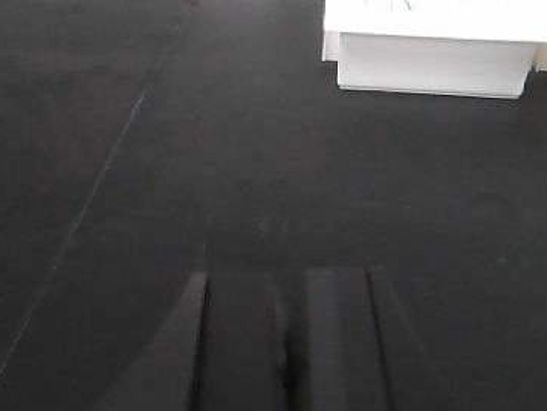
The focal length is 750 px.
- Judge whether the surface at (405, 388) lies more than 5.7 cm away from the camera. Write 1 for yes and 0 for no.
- 1
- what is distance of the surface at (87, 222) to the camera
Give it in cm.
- about 39.6 cm
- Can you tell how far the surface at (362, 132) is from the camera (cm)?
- about 47.8 cm
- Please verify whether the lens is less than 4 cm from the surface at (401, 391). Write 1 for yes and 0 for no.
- 0
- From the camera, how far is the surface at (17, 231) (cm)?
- about 38.9 cm
